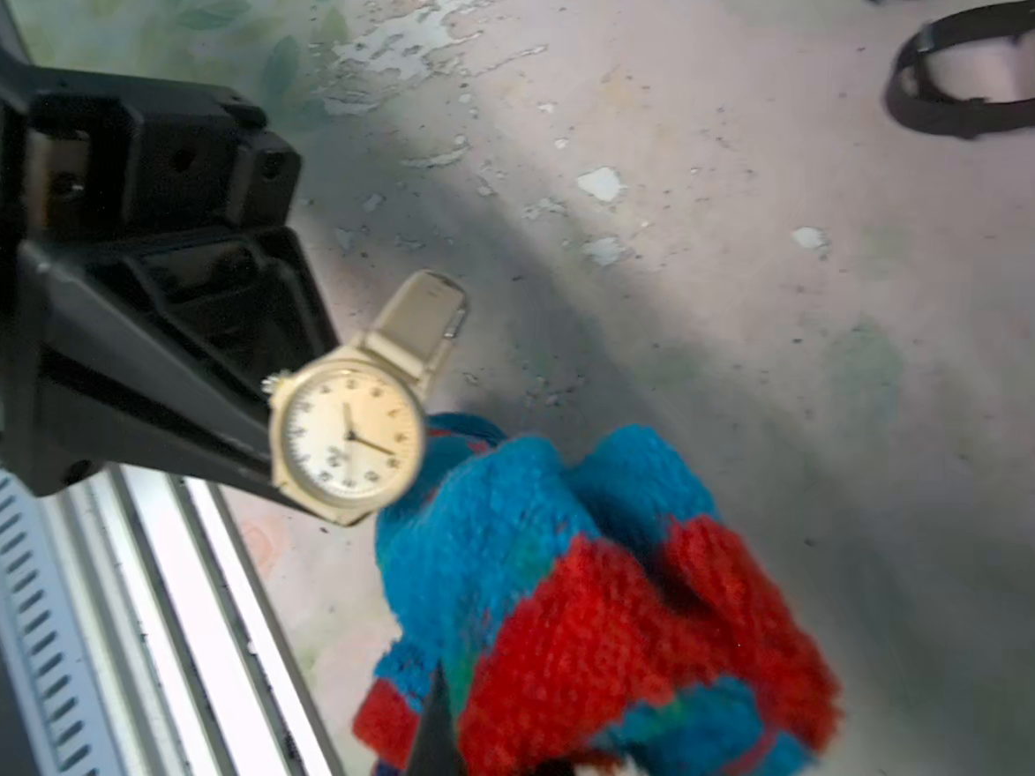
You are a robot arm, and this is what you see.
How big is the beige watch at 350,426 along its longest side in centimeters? 4.8 centimeters.
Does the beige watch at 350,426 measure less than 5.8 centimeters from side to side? Yes.
